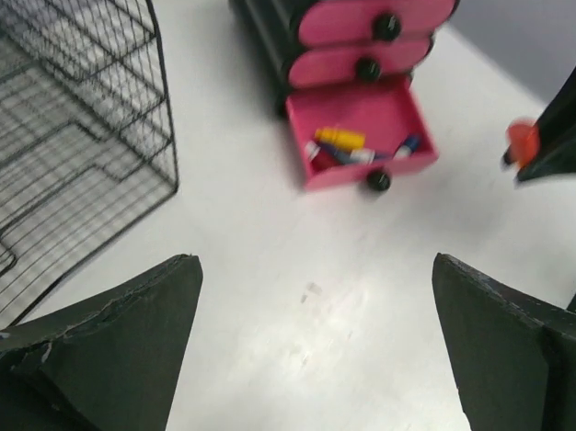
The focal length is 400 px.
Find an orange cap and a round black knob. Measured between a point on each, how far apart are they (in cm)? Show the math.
Orange cap: pixel (524, 130), depth ≈ 31.5 cm
Round black knob: pixel (387, 22), depth ≈ 39.0 cm
Offset in the image plane ≈ 15.4 cm
Depth offset = 39.0 - 31.5 = 7.5 cm
Distance = sqrt(offset in the image plane^2 + depth offset^2) = sqrt(15.4^2 + 7.5^2) = 17.1 cm
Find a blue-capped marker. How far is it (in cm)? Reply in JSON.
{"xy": [407, 148], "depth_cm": 50.1}
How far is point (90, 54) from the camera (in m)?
0.49
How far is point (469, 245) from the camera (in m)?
0.49
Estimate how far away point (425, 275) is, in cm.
46.4
